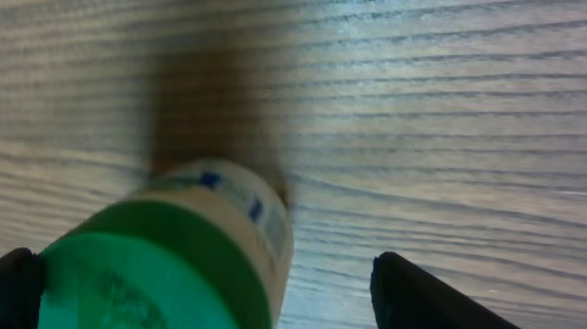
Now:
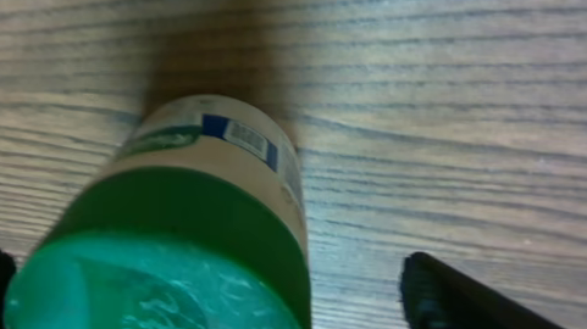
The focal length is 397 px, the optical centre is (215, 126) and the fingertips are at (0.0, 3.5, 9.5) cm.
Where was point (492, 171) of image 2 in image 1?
[456, 226]
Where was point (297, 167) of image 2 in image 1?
[283, 220]
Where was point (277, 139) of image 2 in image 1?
[265, 195]
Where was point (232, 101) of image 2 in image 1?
[229, 163]
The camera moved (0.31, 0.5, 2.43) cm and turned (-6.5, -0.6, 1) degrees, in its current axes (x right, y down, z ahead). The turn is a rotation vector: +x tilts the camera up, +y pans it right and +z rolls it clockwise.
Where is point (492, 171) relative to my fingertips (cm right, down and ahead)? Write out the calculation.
In image 1: (456, 226)
Lens distortion: small
Without the rotation = (456, 226) rotated by (6.5, 0.6, -1) degrees = (458, 176)
Parallax in x = 458 - 492 = -34 px
Pixels from centre = 458 - 215 = 243 px
Depth = (focal length × move right - pixels from centre × move ahead) / parallax = (397 × 0.31 - 243 × 2.43) / (-34) = (123.07 - 590.49) / (-34) = -467.42 / (-34) = 13.7 cm
Right of the camera = (x - centre x) × depth / focal length = (492 - 215) × 13.7 / 397 = 9.6 cm
Down from the camera = (y - centre y) × depth / focal length = (171 - 126) × 13.7 / 397 = 1.6 cm
From the fingertips = (right, down, depth) - fingertips = (9.6, 1.6, 13.7) - (0.0, 3.5, 9.5) = (9.6, -1.9, 4.2) cm
Would the fingertips close on that exact spot? no
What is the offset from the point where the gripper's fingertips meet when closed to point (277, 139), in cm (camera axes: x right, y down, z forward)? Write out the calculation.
In image 1: (265, 195)
Lens distortion: small, but the point shifts too little to triangulate reliably
Estimated depth ≈ 13.0 cm
Right of the camera = (x - centre x) × depth / focal length = (277 - 215) × 13.0 / 397 = 2.0 cm
Down from the camera = (y - centre y) × depth / focal length = (139 - 126) × 13.0 / 397 = 0.4 cm
From the fingertips = (right, down, depth) - fingertips = (2.0, 0.4, 13.0) - (0.0, 3.5, 9.5) = (2.0, -3.1, 3.5) cm
Would the fingertips close on that exact spot? no
